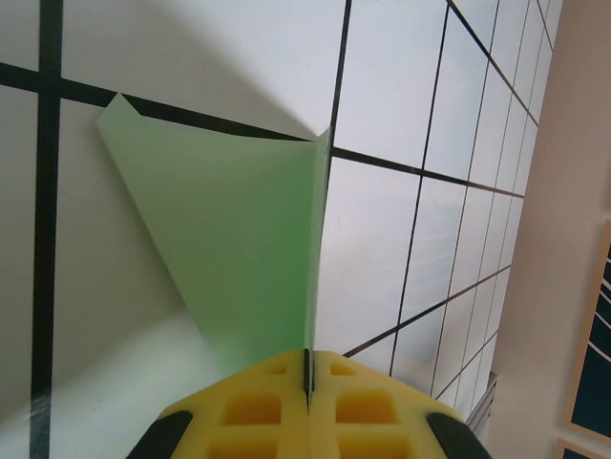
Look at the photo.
**Let me know whether pixel column 459, row 223 is farther from the camera than 0.6 m.**
No.

**Could you estimate how far pixel column 37, row 121 is from the camera, in m? Just the number.**
0.075

**Does the gap between the lens and pixel column 237, row 361 exceed 0.06 m?**
Yes.

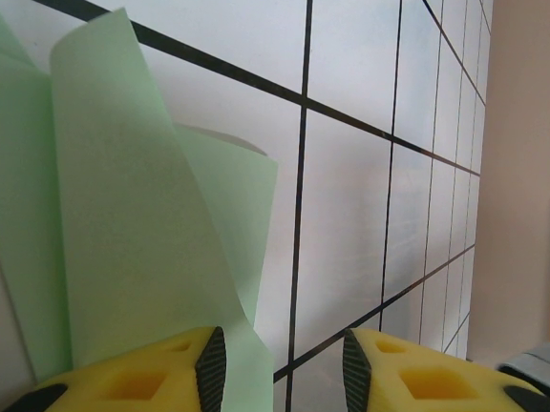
**Let me know whether pixel column 88, row 298 is farther from the camera than 0.048 m.**
Yes.

**Could you estimate how far pixel column 513, row 364 is from the camera, in m? Just the number.**
0.114

**Does the gap between the lens and pixel column 289, row 260 exceed 0.3 m?**
No.

